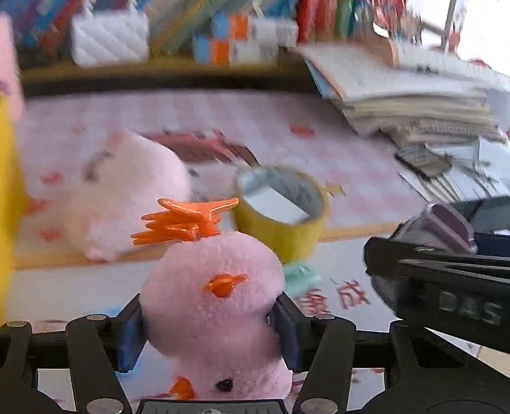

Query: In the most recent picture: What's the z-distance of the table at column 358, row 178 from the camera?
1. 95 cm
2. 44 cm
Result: 2.
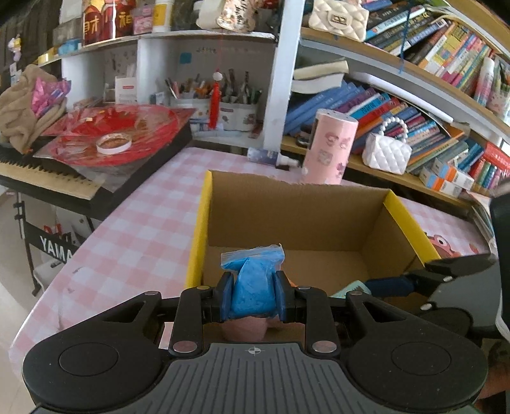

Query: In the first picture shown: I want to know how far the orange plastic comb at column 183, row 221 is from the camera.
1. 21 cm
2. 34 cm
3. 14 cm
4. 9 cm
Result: 3.
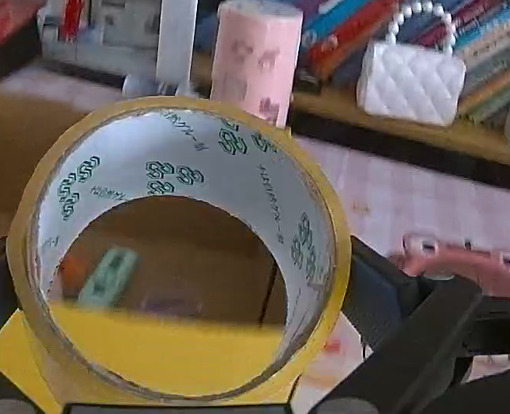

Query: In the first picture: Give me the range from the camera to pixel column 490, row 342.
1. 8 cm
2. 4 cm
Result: 1.
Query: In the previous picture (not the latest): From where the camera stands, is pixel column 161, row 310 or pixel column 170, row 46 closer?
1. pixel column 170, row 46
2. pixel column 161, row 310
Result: 2.
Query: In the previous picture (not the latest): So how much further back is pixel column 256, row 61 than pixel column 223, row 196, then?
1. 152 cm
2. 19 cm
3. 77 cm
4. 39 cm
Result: 4.
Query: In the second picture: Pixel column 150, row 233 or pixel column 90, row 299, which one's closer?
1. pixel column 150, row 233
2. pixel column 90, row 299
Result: 2.
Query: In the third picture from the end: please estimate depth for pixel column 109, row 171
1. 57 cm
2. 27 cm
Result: 2.
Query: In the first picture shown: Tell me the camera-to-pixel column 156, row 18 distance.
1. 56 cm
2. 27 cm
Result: 1.
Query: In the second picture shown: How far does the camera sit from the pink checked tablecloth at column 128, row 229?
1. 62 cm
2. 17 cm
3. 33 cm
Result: 3.
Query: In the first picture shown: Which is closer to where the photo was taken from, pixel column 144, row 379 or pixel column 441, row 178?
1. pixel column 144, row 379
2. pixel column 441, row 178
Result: 1.
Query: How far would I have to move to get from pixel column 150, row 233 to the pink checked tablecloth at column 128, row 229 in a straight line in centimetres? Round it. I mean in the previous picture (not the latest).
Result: 4 cm
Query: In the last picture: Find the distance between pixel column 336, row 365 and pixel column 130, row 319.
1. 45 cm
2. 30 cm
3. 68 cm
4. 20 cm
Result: 4.
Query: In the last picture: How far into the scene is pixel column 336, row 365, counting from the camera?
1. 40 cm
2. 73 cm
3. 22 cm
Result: 1.
